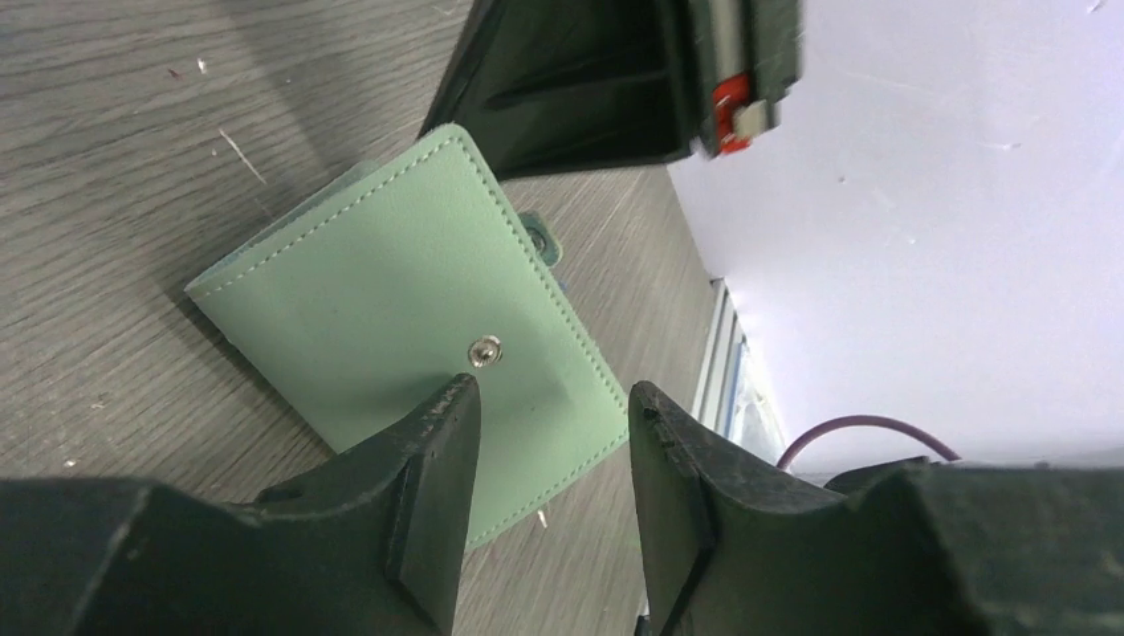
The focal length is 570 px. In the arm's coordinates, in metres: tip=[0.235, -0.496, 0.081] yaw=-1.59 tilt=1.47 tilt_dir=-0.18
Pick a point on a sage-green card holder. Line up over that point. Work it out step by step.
Sage-green card holder: at (391, 290)
Going straight down, the gripper lands at: (552, 390)
Offset right in the picture ~ -0.042 m
Offset up in the picture ~ 0.014 m
Picture right, in the arm's axes = (cos(yaw), sin(yaw)) = (cos(-1.59), sin(-1.59)) = (-0.019, -1.000)
Picture up, in the arm's axes = (-sin(yaw), cos(yaw)) = (1.000, -0.019)
Move = offset right * picture right + offset up * picture up = -0.042 * (-0.019, -1.000) + 0.014 * (1.000, -0.019) = (0.015, 0.042) m
New position = tip + move = (0.235, -0.496) + (0.015, 0.042) = (0.250, -0.454) m
Distance to move = sqrt(0.015**2 + 0.042**2) = 0.045 m
Lined up already (within 0.02 m)? 0.045 >= 0.02, so no
